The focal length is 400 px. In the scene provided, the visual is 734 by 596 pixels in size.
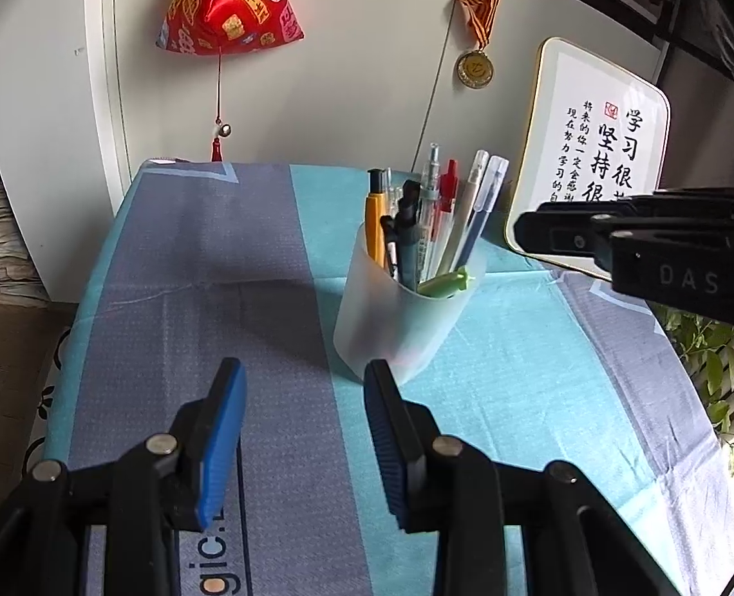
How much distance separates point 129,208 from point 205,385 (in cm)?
21.1

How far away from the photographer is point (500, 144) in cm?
69.7

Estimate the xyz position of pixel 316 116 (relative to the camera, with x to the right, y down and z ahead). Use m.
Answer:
(-0.077, -0.298, 0.597)

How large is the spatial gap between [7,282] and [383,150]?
98.2cm

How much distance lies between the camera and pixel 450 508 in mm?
65

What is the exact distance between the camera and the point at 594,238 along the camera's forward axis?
0.13 meters

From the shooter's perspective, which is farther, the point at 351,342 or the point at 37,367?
the point at 37,367

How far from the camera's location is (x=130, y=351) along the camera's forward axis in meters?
0.23

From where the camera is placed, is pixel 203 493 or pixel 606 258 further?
pixel 606 258

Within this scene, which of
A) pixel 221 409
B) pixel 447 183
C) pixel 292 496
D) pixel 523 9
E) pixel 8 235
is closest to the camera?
pixel 221 409

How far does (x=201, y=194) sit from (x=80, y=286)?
1.853 feet

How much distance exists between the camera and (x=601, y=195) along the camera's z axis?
0.38 meters

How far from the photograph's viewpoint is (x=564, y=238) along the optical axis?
0.15 meters

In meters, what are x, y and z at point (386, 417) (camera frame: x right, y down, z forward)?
(0.005, 0.029, 0.093)

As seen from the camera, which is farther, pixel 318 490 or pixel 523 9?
pixel 523 9

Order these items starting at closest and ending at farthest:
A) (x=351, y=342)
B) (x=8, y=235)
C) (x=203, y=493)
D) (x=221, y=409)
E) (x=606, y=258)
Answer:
(x=203, y=493)
(x=221, y=409)
(x=606, y=258)
(x=351, y=342)
(x=8, y=235)

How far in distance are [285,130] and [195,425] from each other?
61.3 cm

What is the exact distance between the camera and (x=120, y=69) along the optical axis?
1.477ft

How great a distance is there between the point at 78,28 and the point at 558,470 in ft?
2.12

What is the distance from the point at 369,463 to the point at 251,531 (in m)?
0.08

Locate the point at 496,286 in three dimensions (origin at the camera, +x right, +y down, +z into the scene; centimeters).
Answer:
(12.3, -0.9, 36.0)

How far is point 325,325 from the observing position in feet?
0.95

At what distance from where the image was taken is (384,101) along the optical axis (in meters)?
0.60
